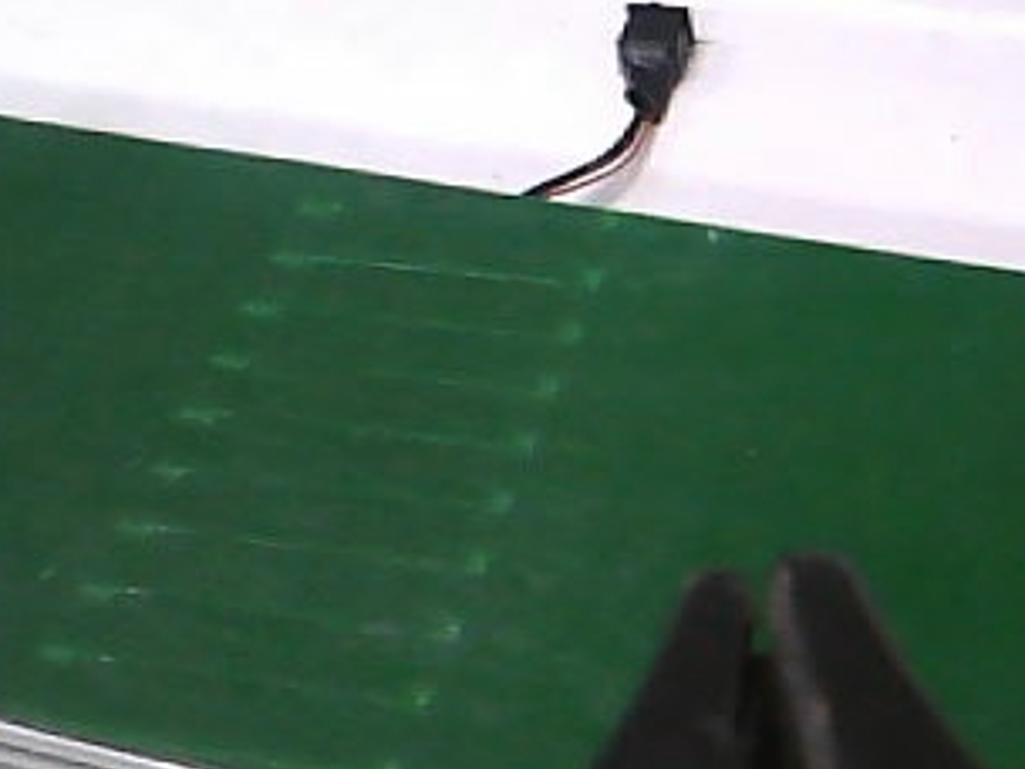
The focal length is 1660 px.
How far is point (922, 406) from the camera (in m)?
0.35
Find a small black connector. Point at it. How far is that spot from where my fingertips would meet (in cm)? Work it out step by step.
Where the fingertips would meet: at (794, 700), depth ≈ 11.7 cm
Small black connector: at (662, 32), depth ≈ 50.5 cm
Ahead = object depth - fingertip depth = 50.5 - 11.7 = 38.8 cm
Right of the fingertips ≈ -3.0 cm
Down from the fingertips ≈ -9.7 cm
Total distance = √(ahead² + right² + down²) = √(38.8² + (-3.0)² + (-9.7)²) = 40.1 cm
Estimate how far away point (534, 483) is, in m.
0.34
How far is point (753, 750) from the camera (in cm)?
9.2
